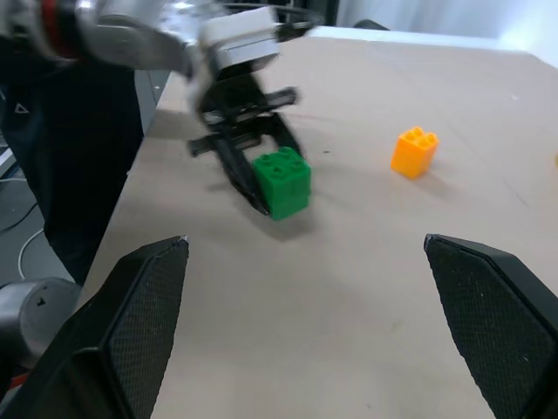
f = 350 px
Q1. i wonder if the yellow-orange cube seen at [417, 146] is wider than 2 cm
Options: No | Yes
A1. Yes

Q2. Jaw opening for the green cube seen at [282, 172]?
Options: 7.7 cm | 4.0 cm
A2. 4.0 cm

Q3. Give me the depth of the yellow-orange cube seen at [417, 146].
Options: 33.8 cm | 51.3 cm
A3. 33.8 cm

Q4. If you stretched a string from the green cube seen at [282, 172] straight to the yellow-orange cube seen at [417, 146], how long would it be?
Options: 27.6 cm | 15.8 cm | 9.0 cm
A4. 15.8 cm

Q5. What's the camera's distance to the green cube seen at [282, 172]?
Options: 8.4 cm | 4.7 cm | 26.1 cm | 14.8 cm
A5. 26.1 cm

